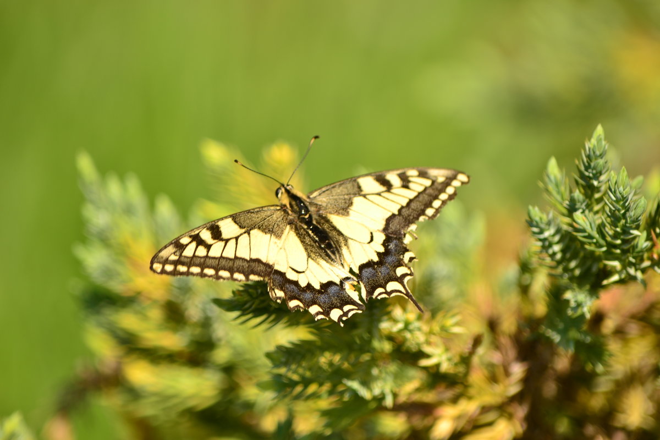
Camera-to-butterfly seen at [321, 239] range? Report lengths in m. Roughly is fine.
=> 0.19
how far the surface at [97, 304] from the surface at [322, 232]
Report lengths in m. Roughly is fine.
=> 0.05
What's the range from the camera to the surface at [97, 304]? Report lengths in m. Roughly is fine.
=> 0.18
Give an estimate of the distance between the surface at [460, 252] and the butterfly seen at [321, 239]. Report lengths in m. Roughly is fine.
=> 0.03
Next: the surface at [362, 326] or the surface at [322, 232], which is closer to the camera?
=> surface at [362, 326]
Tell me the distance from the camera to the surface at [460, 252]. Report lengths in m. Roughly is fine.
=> 0.18
